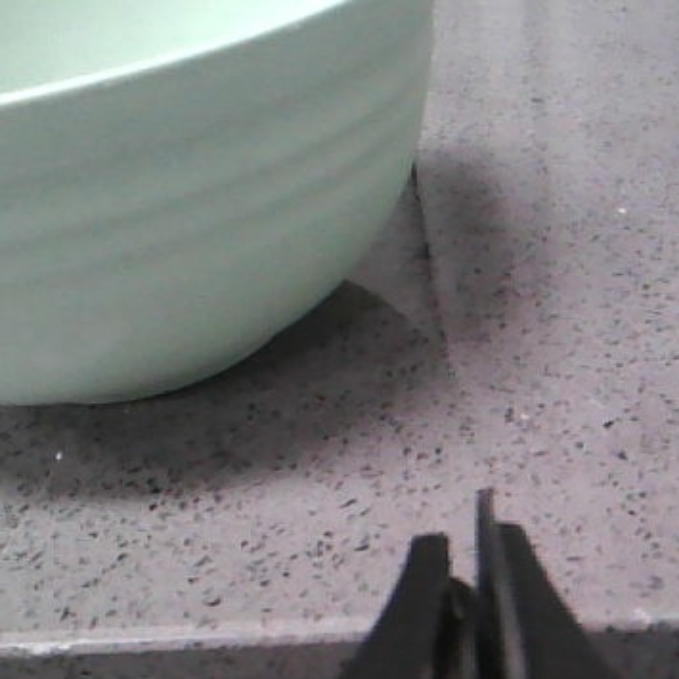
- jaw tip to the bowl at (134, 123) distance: 101 mm
